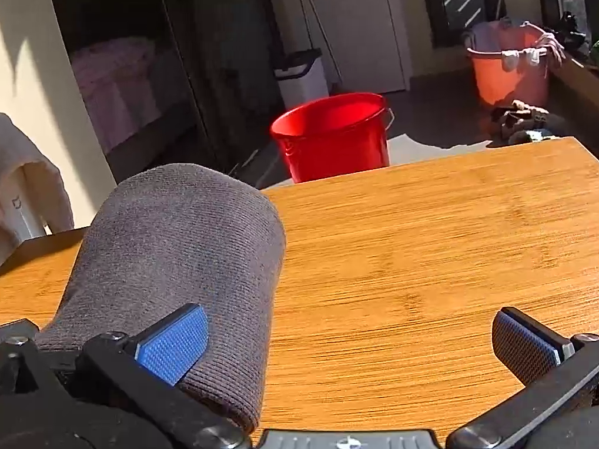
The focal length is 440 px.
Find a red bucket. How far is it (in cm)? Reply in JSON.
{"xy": [333, 136], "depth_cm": 114.8}
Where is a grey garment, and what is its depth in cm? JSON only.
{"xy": [179, 234], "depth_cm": 18.9}
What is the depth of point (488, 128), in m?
1.785
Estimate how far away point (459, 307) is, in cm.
21.3
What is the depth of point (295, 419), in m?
0.175
